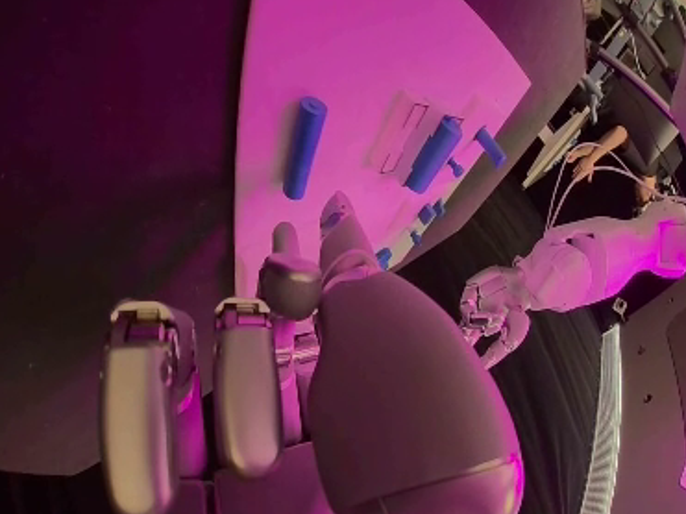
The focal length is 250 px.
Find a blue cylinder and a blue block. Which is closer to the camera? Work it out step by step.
Blue cylinder: at (311, 113), depth ~ 10.7 cm
Blue block: at (485, 137), depth ~ 24.4 cm
Comparison: 10.7 < 24.4
Answer: blue cylinder
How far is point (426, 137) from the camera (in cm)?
17.8
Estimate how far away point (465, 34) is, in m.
0.129
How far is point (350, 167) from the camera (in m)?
0.182
